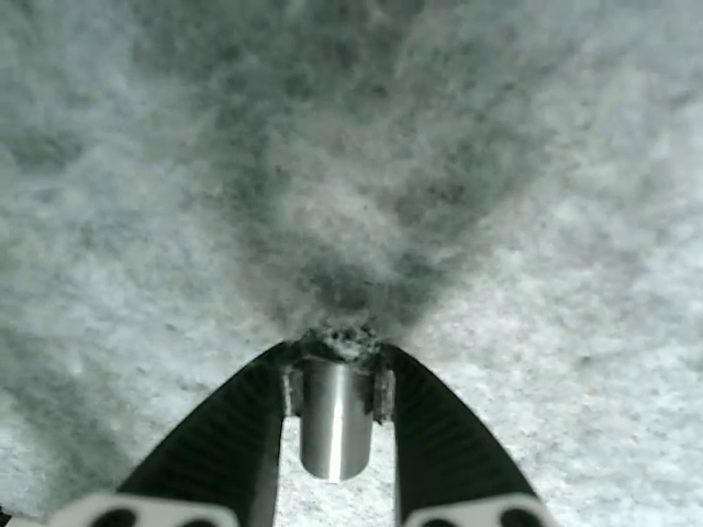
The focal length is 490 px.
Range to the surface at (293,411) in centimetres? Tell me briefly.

Its depth is about 11.6 centimetres.

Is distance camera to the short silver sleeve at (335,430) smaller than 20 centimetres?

Yes

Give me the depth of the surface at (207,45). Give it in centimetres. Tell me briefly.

I'd estimate 9.5 centimetres.

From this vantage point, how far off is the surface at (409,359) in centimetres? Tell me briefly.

Around 11.7 centimetres.

